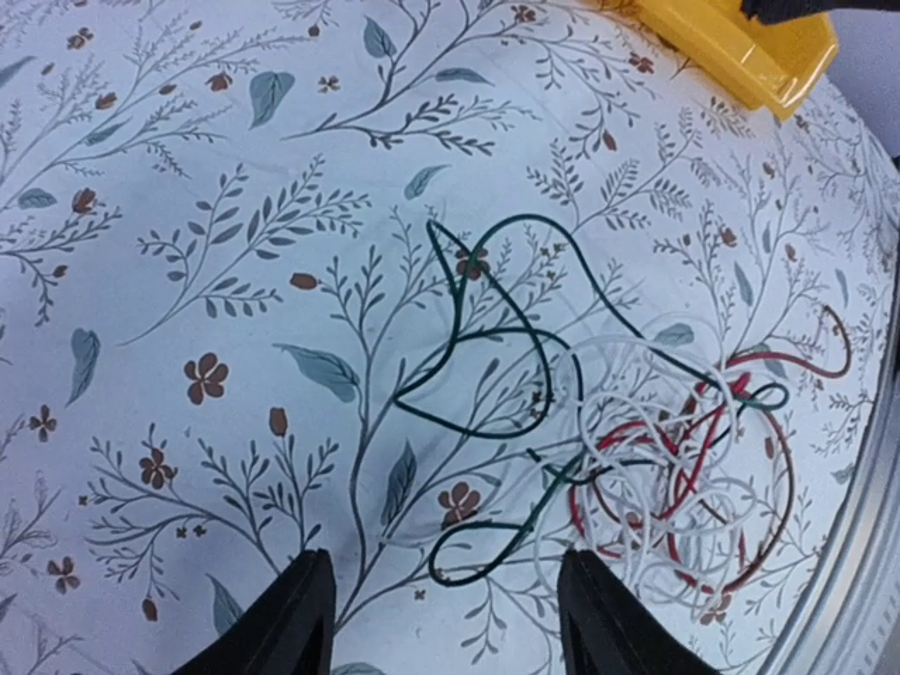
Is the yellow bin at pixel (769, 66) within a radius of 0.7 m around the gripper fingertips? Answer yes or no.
yes

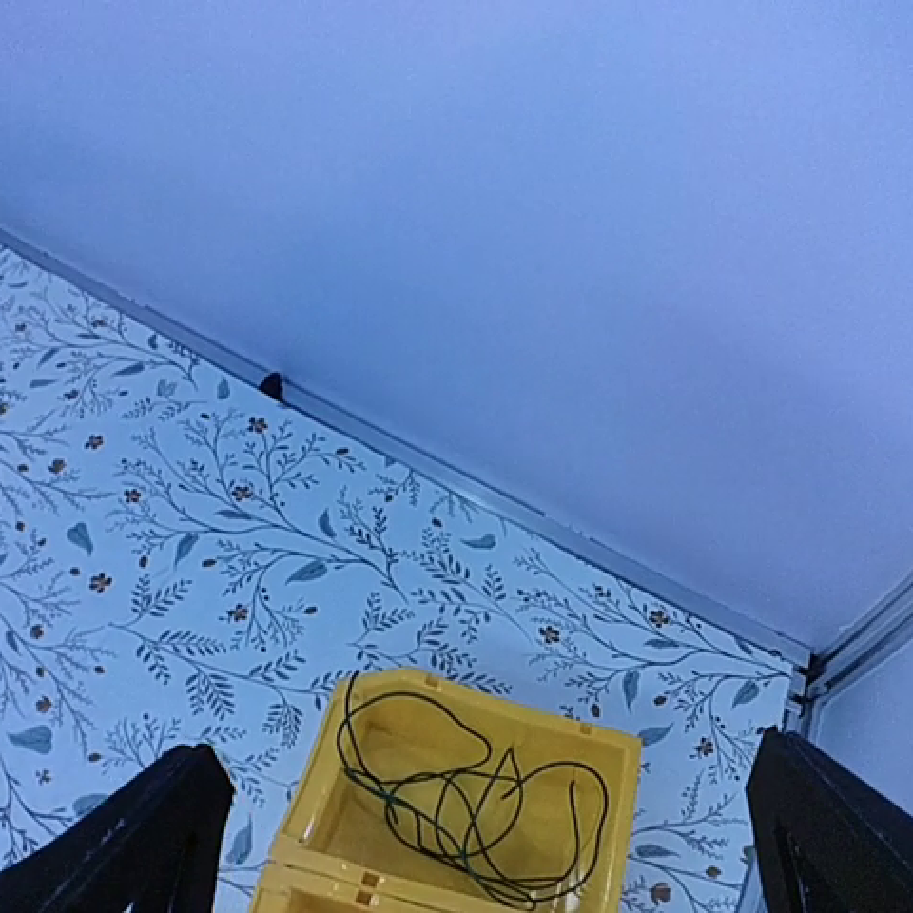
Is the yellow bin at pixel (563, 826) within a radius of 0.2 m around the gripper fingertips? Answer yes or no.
no

